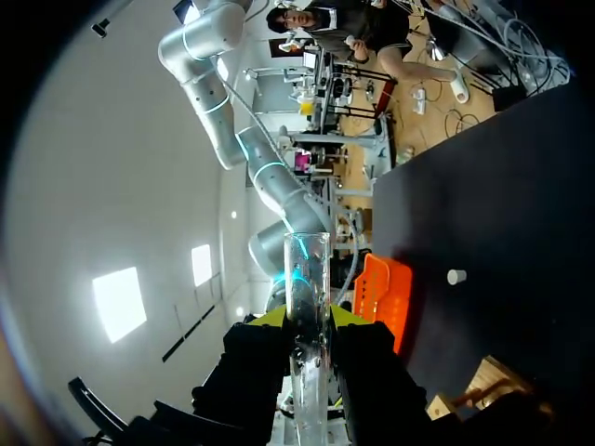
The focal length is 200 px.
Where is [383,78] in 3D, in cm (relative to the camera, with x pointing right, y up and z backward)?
(78.6, 160.3, -146.8)

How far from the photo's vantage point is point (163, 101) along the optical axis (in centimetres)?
150.0

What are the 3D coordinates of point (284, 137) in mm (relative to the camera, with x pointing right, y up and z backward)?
(-243, 1030, -1936)

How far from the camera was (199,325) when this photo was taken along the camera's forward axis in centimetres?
257.4

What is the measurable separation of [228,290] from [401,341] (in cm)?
404.4

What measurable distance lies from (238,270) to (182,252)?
7.547 ft

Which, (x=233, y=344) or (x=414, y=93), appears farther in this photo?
(x=414, y=93)

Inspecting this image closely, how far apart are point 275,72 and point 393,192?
22.494ft

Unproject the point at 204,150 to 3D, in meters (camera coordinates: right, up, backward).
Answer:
(-1.791, 1.433, -2.903)

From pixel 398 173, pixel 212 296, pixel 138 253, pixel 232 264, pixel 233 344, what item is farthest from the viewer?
pixel 232 264

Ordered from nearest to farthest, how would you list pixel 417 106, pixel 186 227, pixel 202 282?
1. pixel 417 106
2. pixel 186 227
3. pixel 202 282

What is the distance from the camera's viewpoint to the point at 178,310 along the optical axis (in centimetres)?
211.0

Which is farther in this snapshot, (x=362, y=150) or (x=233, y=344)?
(x=362, y=150)

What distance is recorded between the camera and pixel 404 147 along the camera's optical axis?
5.309 ft

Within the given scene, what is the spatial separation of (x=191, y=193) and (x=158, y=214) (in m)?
0.849

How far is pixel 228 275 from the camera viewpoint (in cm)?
390.5

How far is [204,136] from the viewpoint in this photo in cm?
279.7

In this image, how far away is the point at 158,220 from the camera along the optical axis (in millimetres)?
1849

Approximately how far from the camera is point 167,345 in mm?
1681

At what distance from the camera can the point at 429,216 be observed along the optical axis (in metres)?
0.320

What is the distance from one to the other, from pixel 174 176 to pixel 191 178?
47.9 cm

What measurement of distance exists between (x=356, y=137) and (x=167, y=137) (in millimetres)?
2390

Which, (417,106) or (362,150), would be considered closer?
(417,106)
